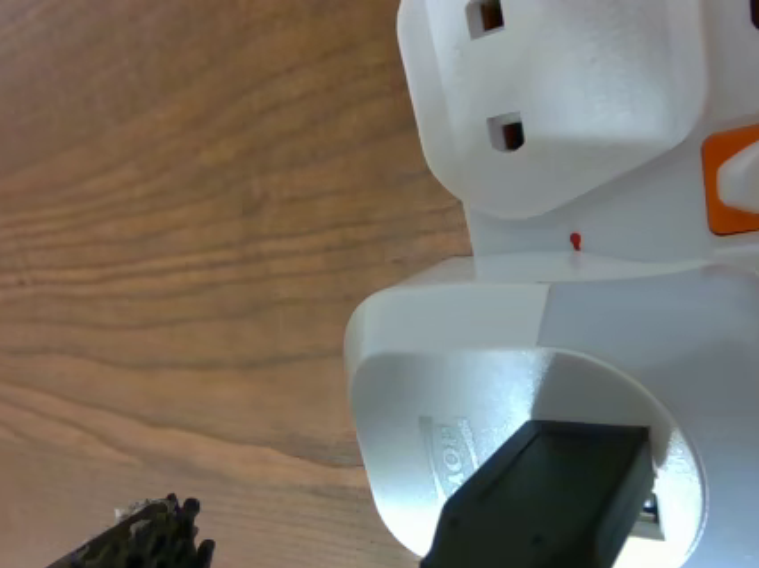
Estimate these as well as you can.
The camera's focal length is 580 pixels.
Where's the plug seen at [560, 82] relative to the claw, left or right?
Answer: Right
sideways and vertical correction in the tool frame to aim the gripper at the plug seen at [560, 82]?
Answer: 1.5 cm right / 6.7 cm up
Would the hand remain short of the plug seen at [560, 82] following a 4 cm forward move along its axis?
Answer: No
